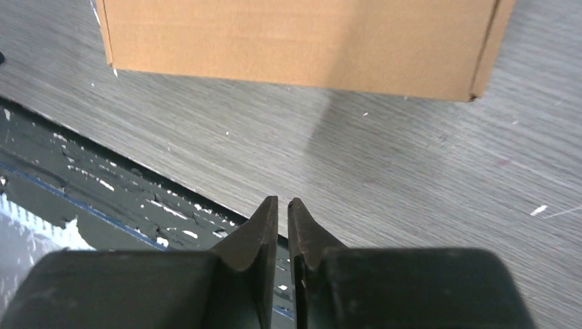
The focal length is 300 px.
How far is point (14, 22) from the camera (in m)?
0.224
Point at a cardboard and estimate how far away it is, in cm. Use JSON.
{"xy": [397, 47], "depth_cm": 12.5}
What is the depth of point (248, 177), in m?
0.213
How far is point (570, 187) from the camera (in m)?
0.156
